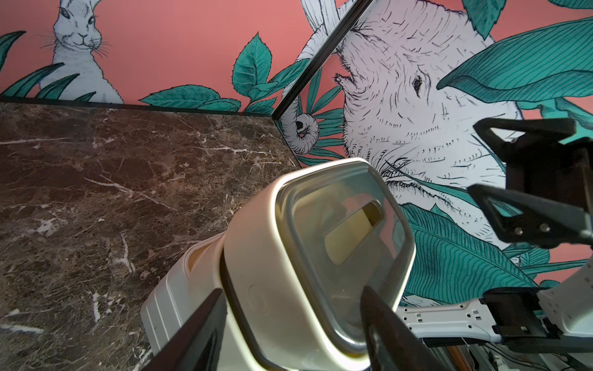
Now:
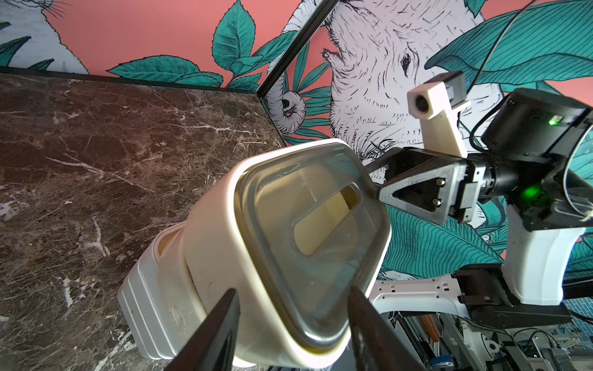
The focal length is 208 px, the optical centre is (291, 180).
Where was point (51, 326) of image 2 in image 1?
[79, 340]
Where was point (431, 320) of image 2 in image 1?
[460, 354]
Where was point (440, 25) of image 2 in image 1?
[450, 48]
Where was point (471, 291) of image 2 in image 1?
[504, 320]
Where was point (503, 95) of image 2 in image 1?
[521, 112]
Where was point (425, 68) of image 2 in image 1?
[437, 88]
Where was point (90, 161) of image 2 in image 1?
[121, 182]
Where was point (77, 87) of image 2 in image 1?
[114, 115]
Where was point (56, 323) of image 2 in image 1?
[84, 338]
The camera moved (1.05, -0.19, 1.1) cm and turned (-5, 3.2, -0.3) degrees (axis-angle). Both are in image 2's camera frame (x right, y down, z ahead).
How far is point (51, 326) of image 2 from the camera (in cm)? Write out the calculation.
Match in image 1: (79, 340)
Lens distortion: small, but non-square pixels can throw off triangulation
Depth by eye ~ 28.1 cm
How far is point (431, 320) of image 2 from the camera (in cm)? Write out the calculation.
Match in image 1: (460, 354)
Lens distortion: small, but non-square pixels can throw off triangulation
Depth by eye ~ 90.0 cm
